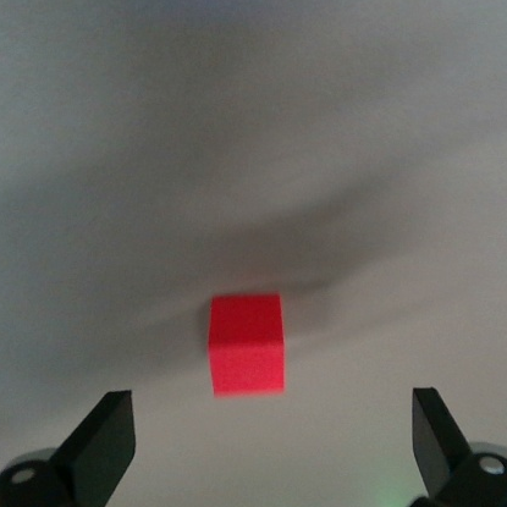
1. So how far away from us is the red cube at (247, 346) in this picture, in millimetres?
219 mm
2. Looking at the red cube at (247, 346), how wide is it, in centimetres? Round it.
4 cm
